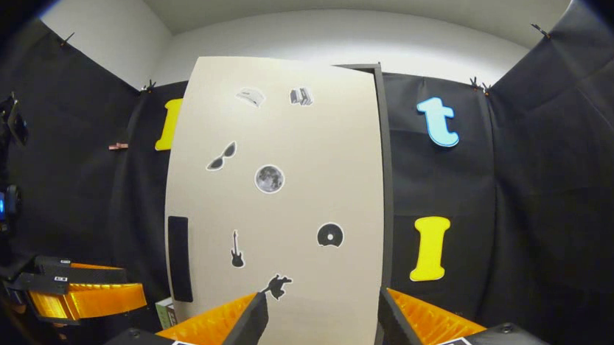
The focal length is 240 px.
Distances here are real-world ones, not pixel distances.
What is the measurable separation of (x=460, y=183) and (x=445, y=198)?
0.334ft

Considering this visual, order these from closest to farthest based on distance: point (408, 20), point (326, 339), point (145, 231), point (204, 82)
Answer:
point (326, 339) < point (204, 82) < point (145, 231) < point (408, 20)

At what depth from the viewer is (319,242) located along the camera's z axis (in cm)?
33.8

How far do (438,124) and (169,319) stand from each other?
4.020ft

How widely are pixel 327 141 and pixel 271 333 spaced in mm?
373

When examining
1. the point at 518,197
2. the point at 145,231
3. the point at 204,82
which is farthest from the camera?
the point at 145,231

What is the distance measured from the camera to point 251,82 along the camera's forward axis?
1.277ft

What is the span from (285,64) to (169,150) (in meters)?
0.744

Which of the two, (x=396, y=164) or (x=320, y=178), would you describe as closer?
(x=320, y=178)

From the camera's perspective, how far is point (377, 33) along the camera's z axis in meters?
1.112

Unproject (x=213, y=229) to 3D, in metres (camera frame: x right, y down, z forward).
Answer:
(-0.146, 0.098, 0.335)

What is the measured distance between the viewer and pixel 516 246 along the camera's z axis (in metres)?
0.587

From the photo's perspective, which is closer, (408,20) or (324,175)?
(324,175)

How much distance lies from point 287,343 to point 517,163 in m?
0.987

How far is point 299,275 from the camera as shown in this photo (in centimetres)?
32.5

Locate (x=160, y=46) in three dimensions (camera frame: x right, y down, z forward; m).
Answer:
(-1.127, -1.115, 1.296)

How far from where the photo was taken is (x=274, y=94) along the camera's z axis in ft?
1.269

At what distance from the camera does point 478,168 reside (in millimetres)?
796

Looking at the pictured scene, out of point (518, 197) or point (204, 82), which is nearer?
point (204, 82)

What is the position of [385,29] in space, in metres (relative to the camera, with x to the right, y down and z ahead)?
(0.446, -0.977, 1.112)

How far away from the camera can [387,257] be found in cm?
33.0

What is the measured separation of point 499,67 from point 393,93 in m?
0.840

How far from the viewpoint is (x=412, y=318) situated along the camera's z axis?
0.092 meters
